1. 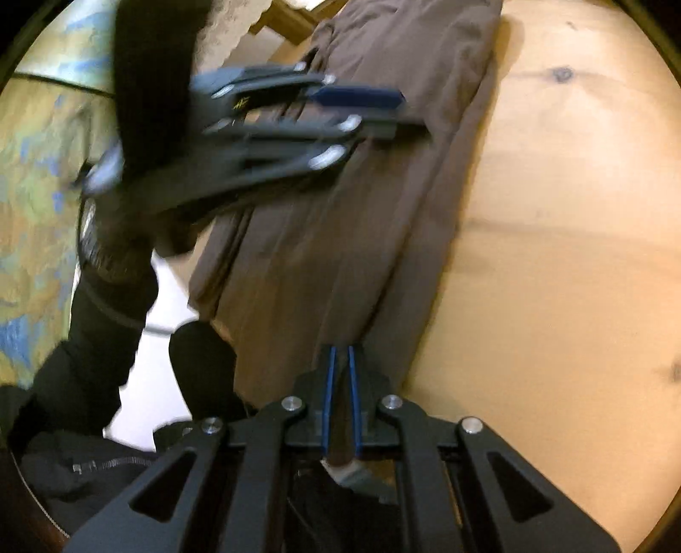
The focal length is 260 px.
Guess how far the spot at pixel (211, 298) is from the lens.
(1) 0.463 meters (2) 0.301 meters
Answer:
(2) 0.301 meters
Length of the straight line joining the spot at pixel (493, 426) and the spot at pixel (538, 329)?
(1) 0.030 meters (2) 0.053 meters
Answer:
(2) 0.053 meters
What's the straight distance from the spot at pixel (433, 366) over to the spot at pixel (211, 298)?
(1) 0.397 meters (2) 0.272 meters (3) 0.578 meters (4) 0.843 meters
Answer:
(2) 0.272 meters
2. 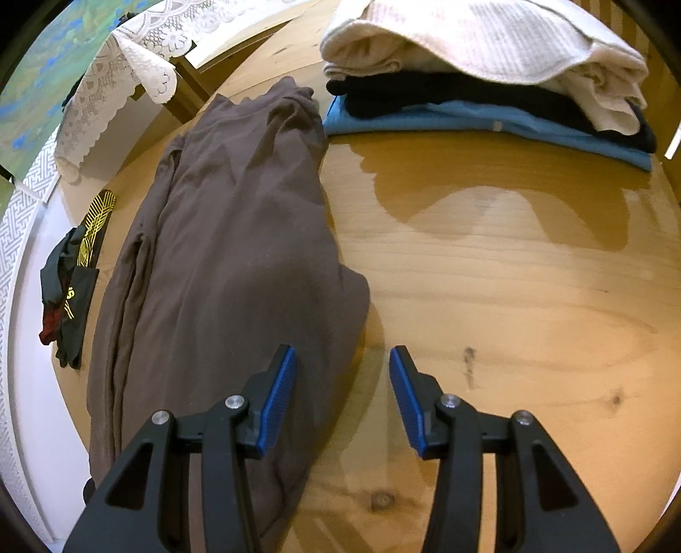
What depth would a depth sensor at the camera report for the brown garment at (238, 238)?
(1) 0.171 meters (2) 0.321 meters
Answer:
(1) 0.171 meters
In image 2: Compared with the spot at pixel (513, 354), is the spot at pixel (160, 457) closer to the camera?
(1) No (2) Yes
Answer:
(2) Yes
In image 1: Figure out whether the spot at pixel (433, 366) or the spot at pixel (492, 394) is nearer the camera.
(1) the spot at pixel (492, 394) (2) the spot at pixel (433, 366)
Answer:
(1) the spot at pixel (492, 394)
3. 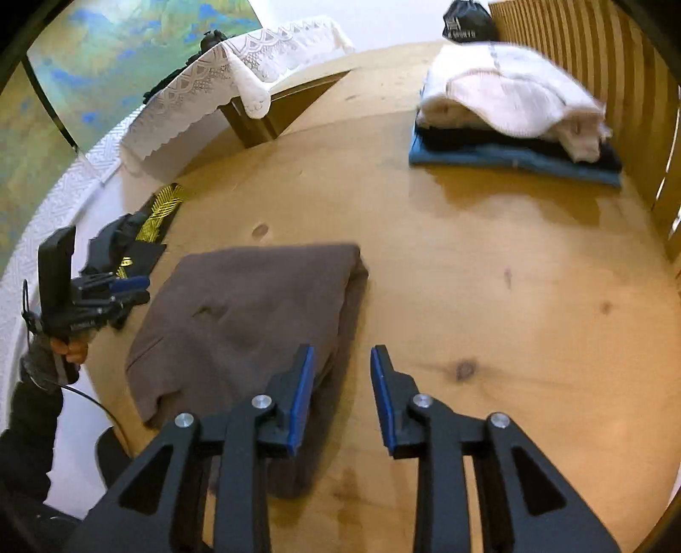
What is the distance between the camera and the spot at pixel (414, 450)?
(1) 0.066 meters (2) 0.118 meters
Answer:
(1) 0.066 meters
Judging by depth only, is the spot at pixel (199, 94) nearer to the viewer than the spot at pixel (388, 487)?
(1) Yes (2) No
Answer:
(2) No
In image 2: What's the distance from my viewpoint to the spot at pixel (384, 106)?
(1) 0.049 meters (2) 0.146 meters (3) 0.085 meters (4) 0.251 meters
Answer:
(2) 0.146 meters
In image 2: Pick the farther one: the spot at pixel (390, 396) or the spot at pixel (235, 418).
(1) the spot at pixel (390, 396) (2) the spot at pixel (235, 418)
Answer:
(1) the spot at pixel (390, 396)
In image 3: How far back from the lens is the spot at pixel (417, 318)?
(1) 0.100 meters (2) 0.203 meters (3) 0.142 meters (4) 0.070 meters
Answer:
(2) 0.203 meters
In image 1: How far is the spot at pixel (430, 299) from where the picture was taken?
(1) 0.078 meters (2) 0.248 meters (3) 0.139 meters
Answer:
(3) 0.139 meters
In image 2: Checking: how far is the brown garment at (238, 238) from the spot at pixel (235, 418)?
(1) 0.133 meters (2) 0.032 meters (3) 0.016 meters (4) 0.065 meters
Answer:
(1) 0.133 meters
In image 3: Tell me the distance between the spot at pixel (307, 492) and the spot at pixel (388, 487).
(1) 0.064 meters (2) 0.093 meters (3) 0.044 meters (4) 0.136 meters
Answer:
(1) 0.064 meters
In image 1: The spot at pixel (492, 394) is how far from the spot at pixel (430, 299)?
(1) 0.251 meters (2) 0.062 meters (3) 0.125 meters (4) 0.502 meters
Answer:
(2) 0.062 meters
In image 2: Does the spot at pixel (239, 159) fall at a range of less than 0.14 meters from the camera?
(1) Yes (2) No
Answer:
(2) No
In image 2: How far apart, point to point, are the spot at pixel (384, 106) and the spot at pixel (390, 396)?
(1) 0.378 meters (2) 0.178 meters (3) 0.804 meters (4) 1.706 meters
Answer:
(2) 0.178 meters
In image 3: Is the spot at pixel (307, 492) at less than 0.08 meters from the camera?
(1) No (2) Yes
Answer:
(1) No
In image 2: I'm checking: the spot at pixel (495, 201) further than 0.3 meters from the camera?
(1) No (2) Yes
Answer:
(1) No
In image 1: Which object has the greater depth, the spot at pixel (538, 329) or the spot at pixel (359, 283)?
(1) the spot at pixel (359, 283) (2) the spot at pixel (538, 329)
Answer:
(1) the spot at pixel (359, 283)
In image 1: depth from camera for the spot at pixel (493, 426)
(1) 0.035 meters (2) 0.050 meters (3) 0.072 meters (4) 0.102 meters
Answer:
(4) 0.102 meters
